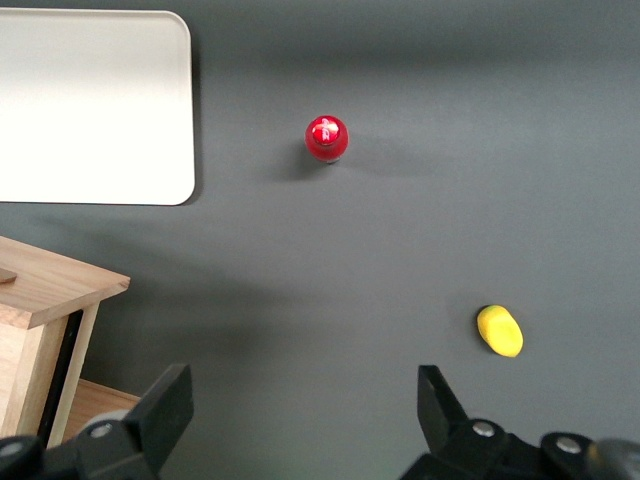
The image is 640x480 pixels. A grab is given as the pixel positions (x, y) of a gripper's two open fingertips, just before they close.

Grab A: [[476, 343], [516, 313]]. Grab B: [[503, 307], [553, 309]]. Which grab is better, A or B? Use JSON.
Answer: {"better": "A", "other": "finger_hits_object"}

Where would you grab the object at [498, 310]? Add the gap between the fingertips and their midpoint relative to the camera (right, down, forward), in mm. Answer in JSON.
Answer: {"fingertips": [[476, 340], [516, 317]], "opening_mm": 70, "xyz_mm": [265, 137, 592]}

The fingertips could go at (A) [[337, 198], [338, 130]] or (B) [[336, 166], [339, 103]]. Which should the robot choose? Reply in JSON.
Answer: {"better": "B", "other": "finger_hits_object"}

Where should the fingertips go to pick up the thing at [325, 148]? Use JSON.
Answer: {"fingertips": [[300, 133], [354, 139]]}

